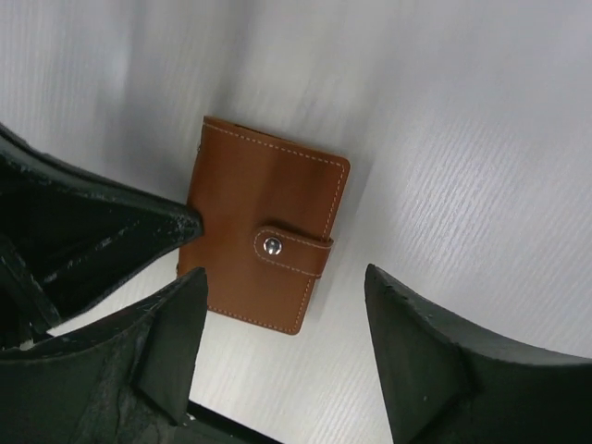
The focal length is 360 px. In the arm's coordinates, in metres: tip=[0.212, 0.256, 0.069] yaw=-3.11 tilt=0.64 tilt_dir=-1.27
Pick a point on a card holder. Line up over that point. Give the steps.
Card holder: pixel (265, 191)
Spot straight below the gripper: (302, 245)
Gap right in the image ≈ -0.019 m
Gap up in the image ≈ 0.027 m
Image right, in the arm's axes = (cos(yaw), sin(yaw)) = (cos(-3.11), sin(-3.11)) = (-1.000, -0.032)
Image up, in the arm's axes = (-sin(yaw), cos(yaw)) = (0.032, -1.000)
Move = gap right × image right + gap up × image up = -0.019 × (-1.000, -0.032) + 0.027 × (0.032, -1.000) = (0.020, -0.026) m
Target = tip + move = (0.212, 0.256) + (0.020, -0.026) = (0.232, 0.230) m
Distance to move = √(0.020² + (-0.026)²) = 0.033 m
Already lined up (within 0.02 m)? 0.033 ≥ 0.02, so no
